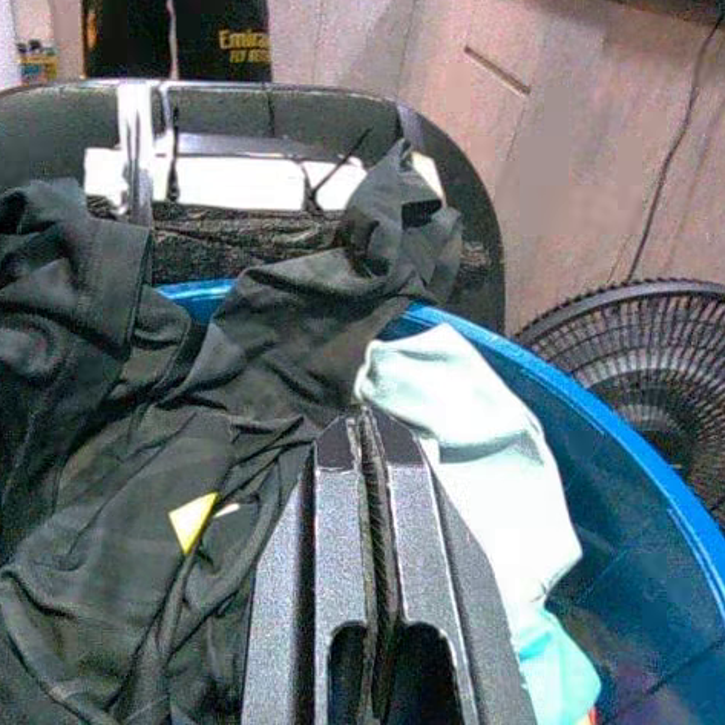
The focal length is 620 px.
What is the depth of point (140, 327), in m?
0.27
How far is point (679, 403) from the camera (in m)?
0.52
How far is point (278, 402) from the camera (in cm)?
30.1
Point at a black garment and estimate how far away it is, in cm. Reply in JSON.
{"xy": [221, 23], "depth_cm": 93.0}
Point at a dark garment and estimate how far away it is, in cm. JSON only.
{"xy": [75, 411], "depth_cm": 26.0}
